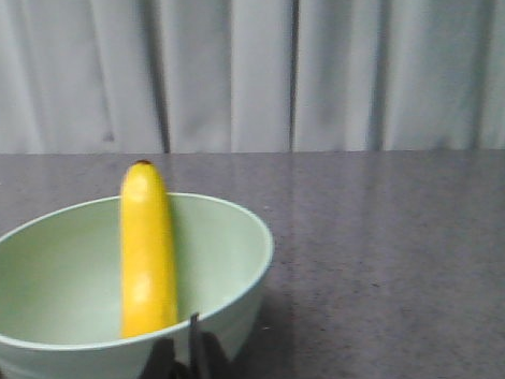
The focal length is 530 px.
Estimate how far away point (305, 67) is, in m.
0.733
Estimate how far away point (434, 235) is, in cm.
52.2
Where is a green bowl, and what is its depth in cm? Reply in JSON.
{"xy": [40, 293], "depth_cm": 40.6}
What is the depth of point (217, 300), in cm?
40.5
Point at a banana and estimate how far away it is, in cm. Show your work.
Position in the image: (149, 285)
Endpoints: (122, 248), (173, 248)
Size in the image = 173 - 122 = 51 px
True size ≈ 3.9 cm
Depth = focal length · true size / size in the image = 530 · 3.9 / 51 = 40.5 cm
